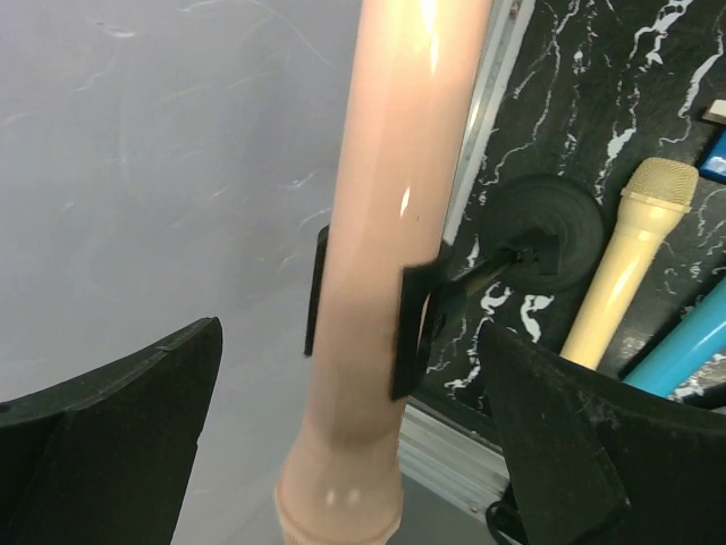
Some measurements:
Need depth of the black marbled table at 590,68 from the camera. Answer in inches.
Roughly 15.2 inches.
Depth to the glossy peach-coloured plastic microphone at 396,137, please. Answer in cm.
Roughly 10.7 centimetres.
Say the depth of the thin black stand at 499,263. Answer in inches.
Roughly 11.0 inches.
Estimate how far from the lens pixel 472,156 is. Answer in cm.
Roughly 44.9 centimetres.
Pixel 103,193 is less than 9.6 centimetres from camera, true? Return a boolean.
False
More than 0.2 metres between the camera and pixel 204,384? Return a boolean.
False
